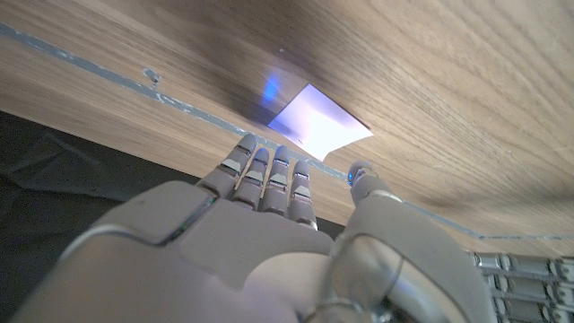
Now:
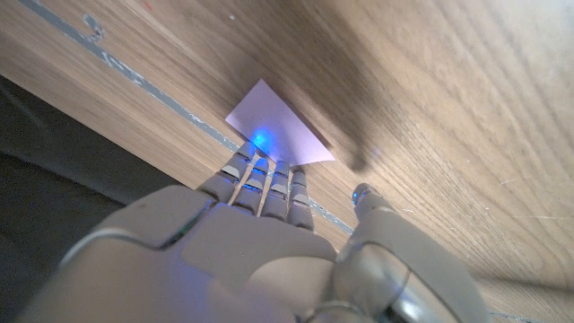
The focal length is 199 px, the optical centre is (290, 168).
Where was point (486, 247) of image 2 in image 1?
[510, 181]
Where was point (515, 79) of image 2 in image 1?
[525, 53]
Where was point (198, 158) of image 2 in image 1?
hidden
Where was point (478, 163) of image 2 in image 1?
[499, 119]
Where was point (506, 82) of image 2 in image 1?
[518, 57]
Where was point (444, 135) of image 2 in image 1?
[467, 103]
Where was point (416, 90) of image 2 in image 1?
[442, 74]
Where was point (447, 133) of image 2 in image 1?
[470, 101]
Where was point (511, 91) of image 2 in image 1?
[523, 62]
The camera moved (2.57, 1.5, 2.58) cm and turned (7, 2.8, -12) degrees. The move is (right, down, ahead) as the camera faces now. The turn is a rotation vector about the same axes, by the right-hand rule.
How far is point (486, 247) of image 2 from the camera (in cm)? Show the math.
Same point in image 1: (510, 181)
Lens distortion: small, but non-square pixels can throw off triangulation
Depth by eye ≈ 13.9 cm
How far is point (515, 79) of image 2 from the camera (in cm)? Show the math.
Same point in image 1: (525, 53)
Lens distortion: small, but non-square pixels can throw off triangulation
Depth by eye ≈ 6.8 cm
